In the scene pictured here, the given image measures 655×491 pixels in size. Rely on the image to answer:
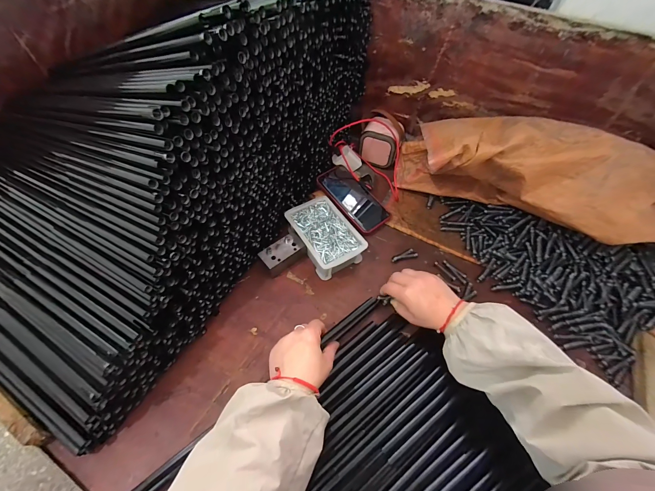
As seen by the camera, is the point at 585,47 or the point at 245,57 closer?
the point at 245,57

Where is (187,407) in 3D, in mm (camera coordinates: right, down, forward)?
(-192, 222, 379)

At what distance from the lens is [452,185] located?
1.892 feet

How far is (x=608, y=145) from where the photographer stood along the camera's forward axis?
399 mm

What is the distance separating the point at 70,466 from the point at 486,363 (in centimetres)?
52.0

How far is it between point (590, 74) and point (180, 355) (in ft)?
2.52

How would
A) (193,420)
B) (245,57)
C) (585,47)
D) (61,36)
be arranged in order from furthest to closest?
(61,36), (585,47), (193,420), (245,57)

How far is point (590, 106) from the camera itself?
46.6 cm

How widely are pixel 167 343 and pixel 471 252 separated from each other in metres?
0.54

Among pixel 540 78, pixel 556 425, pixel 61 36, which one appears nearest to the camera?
pixel 556 425

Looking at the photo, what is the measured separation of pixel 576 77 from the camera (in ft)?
1.46

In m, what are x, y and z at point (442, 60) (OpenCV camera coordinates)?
(0.218, -0.349, 0.524)

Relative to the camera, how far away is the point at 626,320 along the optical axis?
44.3 cm

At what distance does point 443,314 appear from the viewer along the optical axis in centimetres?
39.7

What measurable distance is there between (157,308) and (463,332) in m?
0.40

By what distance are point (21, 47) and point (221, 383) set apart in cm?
72.3

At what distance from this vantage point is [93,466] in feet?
1.13

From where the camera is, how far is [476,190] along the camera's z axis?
55.7 cm

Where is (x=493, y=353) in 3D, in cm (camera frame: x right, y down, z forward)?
(19.1, 12.4, 31.9)

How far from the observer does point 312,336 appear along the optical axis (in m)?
0.37

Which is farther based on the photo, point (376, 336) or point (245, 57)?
point (376, 336)

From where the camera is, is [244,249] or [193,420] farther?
[244,249]

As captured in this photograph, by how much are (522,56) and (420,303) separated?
44.9 centimetres
